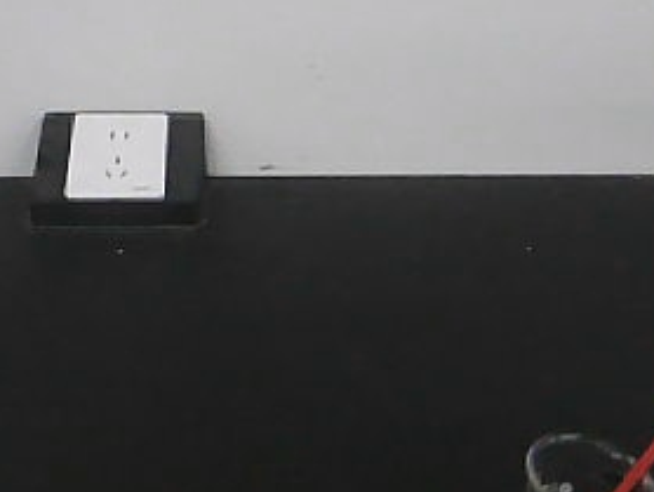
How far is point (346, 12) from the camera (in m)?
1.033
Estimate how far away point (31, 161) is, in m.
1.081
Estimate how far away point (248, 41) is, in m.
1.046
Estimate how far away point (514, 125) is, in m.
1.079
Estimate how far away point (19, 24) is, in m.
1.027
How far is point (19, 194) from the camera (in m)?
1.069
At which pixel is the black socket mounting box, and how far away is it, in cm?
(187, 203), 101.7 cm
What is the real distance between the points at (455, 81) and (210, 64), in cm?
22.4
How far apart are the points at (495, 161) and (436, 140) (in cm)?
6.1
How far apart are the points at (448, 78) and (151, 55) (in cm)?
27.0
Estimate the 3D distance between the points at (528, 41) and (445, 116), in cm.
10.3
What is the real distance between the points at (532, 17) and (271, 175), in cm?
28.3
